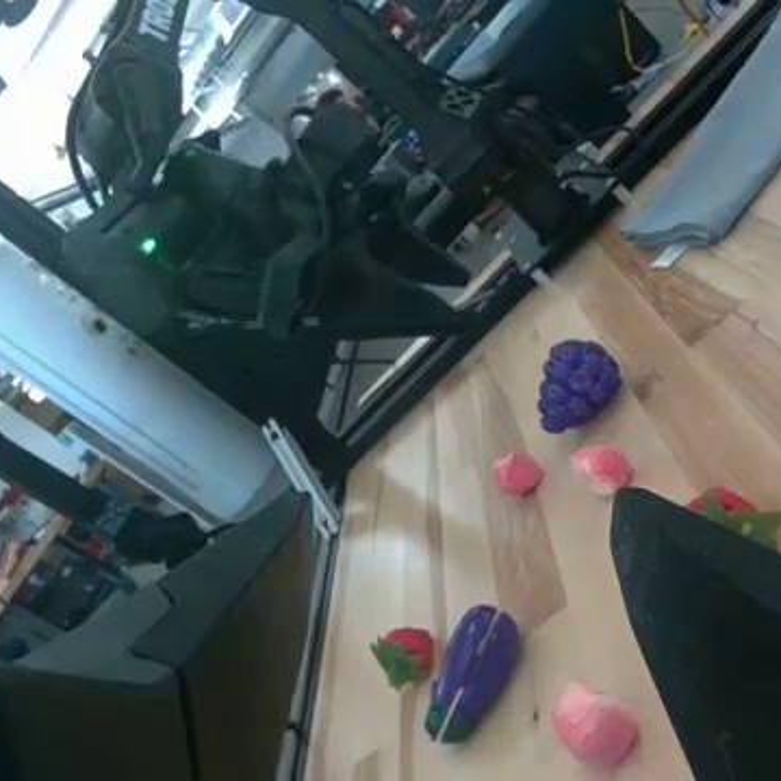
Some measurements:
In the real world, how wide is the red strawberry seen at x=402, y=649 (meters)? roughly 0.034 meters
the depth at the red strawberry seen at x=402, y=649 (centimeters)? roughly 42.9 centimeters
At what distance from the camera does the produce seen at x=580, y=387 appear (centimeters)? roughly 45.2 centimeters
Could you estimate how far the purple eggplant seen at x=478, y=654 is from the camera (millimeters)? roughly 367 millimeters
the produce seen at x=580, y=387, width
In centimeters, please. roughly 5.1 centimeters
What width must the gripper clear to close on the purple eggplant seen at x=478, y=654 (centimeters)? roughly 3.2 centimeters
